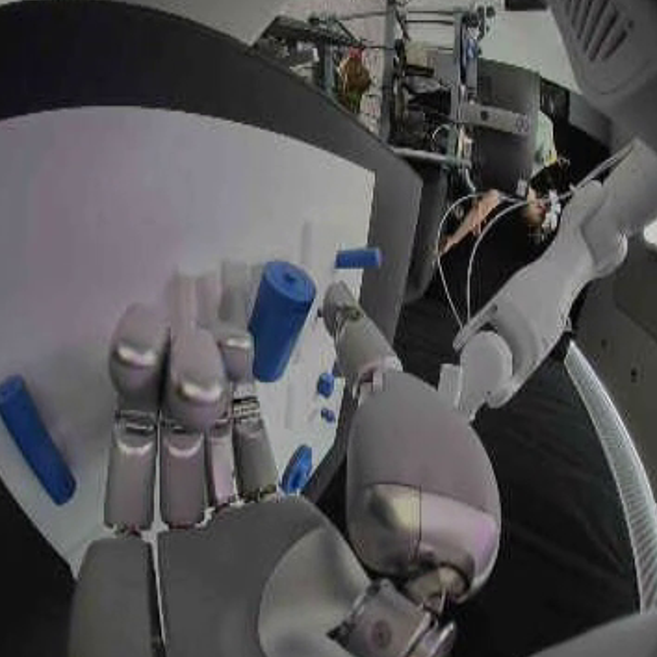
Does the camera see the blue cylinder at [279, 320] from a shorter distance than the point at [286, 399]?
yes
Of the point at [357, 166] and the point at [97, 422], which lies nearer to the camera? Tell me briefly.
I'd say the point at [97, 422].
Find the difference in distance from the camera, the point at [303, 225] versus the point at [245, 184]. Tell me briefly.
About 2.4 inches.
